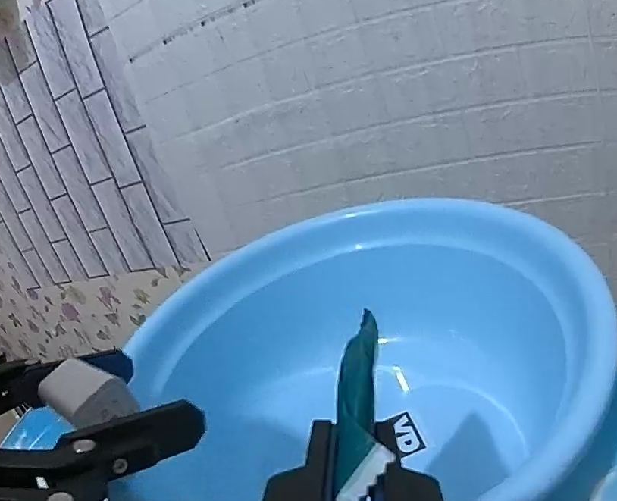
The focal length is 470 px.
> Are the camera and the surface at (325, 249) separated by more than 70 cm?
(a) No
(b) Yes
(a)
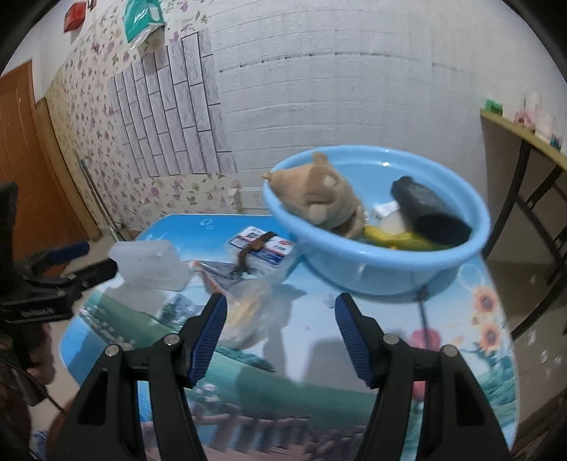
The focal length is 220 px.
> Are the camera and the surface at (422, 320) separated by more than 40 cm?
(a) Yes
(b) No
(b)
